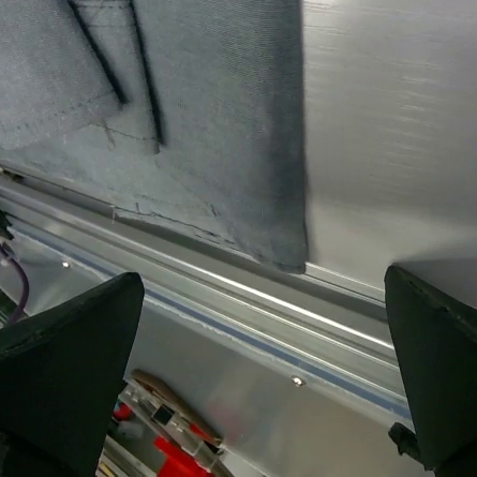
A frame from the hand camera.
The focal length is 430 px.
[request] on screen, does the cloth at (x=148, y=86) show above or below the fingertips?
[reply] above
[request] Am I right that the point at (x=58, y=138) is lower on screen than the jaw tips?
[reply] no
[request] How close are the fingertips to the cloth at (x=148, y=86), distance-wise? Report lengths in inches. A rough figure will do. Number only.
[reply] 3
